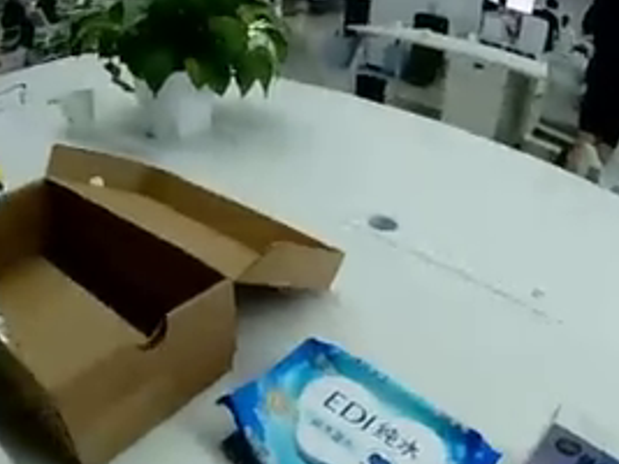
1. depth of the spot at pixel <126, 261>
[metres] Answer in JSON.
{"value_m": 0.418}
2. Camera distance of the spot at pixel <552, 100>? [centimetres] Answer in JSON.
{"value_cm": 282.0}
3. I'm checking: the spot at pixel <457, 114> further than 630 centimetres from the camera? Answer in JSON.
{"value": false}
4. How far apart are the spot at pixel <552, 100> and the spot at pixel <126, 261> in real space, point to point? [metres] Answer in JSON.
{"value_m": 3.093}
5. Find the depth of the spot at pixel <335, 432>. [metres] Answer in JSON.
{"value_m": 0.299}
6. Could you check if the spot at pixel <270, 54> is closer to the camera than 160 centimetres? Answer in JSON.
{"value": true}
